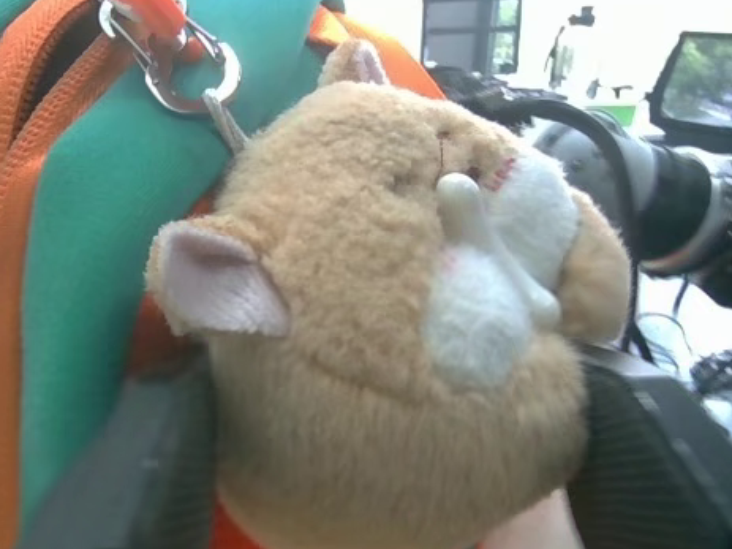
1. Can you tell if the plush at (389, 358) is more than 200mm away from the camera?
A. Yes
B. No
B
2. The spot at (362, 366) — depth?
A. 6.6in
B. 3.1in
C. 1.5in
B
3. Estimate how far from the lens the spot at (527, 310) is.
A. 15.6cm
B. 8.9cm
B
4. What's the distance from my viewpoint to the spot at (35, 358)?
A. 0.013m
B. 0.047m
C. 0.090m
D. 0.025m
C
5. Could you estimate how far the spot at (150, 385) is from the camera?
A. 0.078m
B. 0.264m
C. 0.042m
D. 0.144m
A
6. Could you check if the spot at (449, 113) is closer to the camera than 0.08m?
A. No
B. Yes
A
